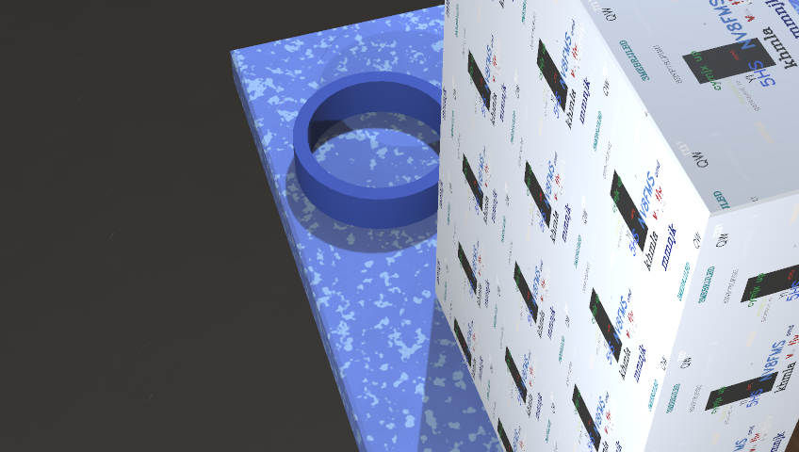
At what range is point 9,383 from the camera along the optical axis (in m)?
1.708

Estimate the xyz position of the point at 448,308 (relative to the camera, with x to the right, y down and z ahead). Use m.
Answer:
(0.024, 0.040, 0.664)

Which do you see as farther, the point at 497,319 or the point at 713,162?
the point at 497,319

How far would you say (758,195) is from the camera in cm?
35.2

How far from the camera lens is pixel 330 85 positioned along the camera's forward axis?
745mm

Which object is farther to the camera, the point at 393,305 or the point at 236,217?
the point at 236,217

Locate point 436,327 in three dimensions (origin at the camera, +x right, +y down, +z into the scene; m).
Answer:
(0.018, 0.050, 0.675)

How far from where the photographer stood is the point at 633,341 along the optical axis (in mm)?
425

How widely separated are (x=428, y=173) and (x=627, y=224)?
0.305 meters

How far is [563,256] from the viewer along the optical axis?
18.54 inches

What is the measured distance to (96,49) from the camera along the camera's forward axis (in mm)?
2078

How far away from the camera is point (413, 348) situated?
667mm

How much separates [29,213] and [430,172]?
1.283 metres

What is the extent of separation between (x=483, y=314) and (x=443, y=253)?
0.181 ft

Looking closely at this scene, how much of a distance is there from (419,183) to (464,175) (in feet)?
0.423

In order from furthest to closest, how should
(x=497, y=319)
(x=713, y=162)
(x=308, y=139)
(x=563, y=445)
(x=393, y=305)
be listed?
(x=308, y=139) → (x=393, y=305) → (x=497, y=319) → (x=563, y=445) → (x=713, y=162)

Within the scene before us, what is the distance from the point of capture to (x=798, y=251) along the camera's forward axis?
37.7 cm

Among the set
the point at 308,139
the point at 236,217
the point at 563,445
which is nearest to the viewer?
the point at 563,445

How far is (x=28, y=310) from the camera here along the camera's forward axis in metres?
1.777

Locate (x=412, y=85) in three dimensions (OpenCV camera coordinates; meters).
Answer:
(0.007, -0.076, 0.745)

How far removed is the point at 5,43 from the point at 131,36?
190 millimetres

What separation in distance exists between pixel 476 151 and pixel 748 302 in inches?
7.00
